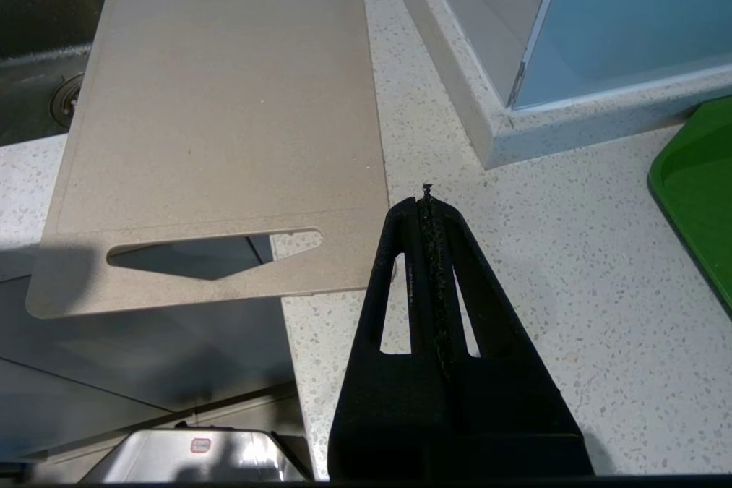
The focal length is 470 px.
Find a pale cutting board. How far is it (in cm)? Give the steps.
Position in the image: (223, 147)
Edges: (67, 142), (380, 142)
Span in the image = 380 - 67 = 313 px
Actual span ≈ 24.7 cm
Depth = focal length * actual span / span in the image = 470 * 24.7 / 313 = 37.1 cm
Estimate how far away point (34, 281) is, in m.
0.314
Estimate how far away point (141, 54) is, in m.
0.408
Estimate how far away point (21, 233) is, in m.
0.336
